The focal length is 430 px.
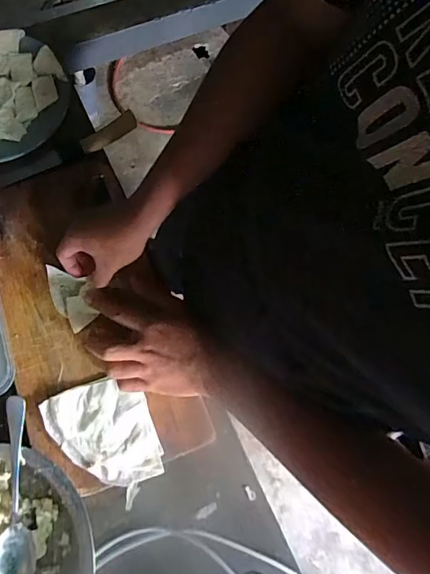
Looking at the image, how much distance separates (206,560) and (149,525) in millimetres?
63

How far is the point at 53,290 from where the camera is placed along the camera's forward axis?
511mm

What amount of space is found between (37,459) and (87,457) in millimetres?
55

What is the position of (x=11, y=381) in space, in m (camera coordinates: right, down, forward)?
(-0.225, 0.098, 0.474)

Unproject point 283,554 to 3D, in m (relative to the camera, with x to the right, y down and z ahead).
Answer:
(0.055, 0.254, 0.554)

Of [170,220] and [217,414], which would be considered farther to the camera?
[217,414]

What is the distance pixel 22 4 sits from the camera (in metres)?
0.868

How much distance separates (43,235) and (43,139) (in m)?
0.138

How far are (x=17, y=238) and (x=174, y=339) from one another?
22.7cm

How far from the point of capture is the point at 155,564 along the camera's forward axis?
0.515 metres

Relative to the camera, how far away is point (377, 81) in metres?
0.213

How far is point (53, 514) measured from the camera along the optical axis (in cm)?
48.2

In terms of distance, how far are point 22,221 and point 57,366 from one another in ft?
0.587

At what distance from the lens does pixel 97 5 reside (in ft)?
2.007

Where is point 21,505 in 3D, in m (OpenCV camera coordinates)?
(-0.205, 0.214, 0.482)

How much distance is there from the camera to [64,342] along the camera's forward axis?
0.508m

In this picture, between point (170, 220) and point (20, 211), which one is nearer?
point (170, 220)

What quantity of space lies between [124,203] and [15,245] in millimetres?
164

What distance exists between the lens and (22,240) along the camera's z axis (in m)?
0.507

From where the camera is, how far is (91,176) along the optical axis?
0.544 m
